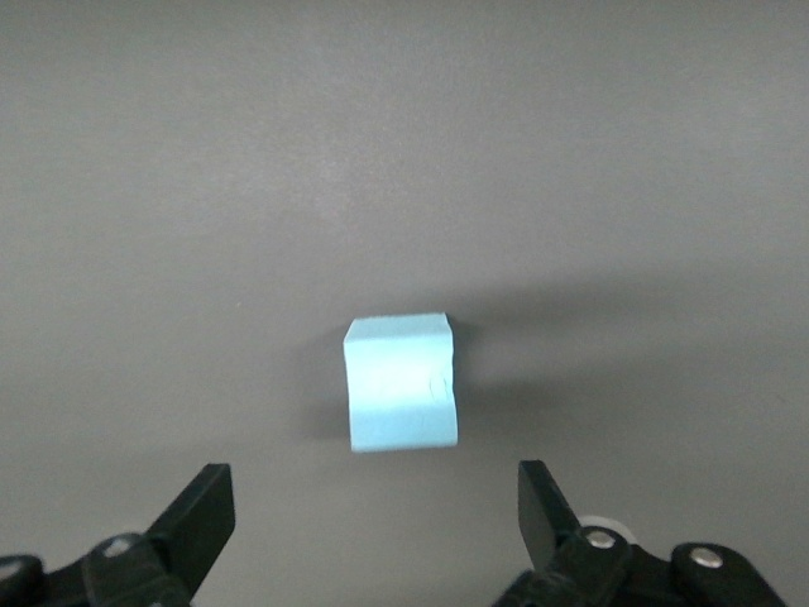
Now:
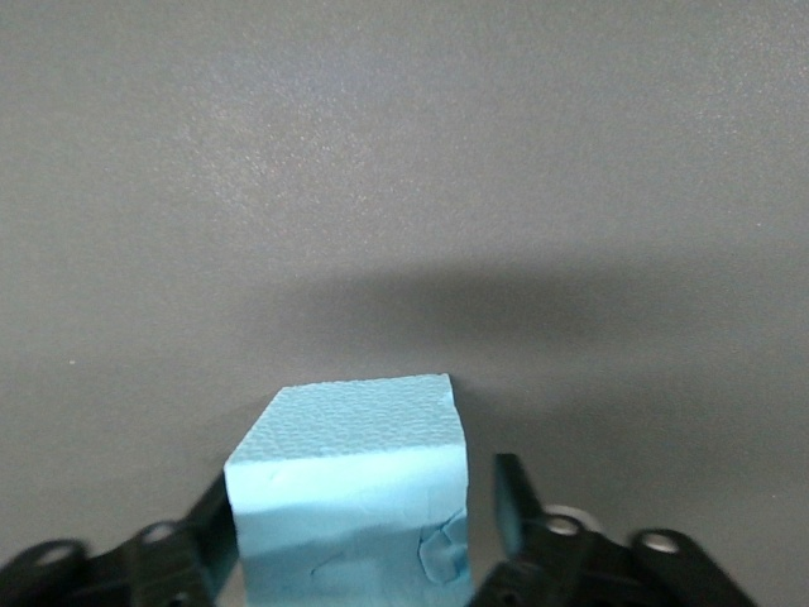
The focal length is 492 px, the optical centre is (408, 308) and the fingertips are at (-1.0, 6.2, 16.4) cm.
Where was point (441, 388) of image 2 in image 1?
[445, 320]
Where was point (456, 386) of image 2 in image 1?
[451, 318]
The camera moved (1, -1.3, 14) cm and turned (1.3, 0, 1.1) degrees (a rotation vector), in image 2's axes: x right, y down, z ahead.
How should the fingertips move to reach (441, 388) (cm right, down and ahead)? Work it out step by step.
Same point in image 1: (445, 320)
Lens distortion: small
Without the rotation = (445, 320) rotated by (-1.3, 0, -1.1) degrees = (445, 330)
Shift in y = 330 - 388 = -58 px
Pixels from centre = 330 - 308 = 22 px
Depth = (focal length * move down - pixels from centre * move ahead) / shift = (492 * (-1.3) - 22 * 14) / (-58) = (-639.6 - 308) / (-58) = -947.6 / (-58) = 16.3 cm
Right of the camera = (x - centre x) * depth / focal length = (441 - 408) * 16.3 / 492 = 1.1 cm
Down from the camera = (y - centre y) * depth / focal length = (388 - 308) * 16.3 / 492 = 2.7 cm
From the fingertips = (right, down, depth) - fingertips = (1.1, 2.7, 16.3) - (-1.0, 6.2, 16.4) = (2.1, -3.5, -0.1) cm
Between the fingers? no
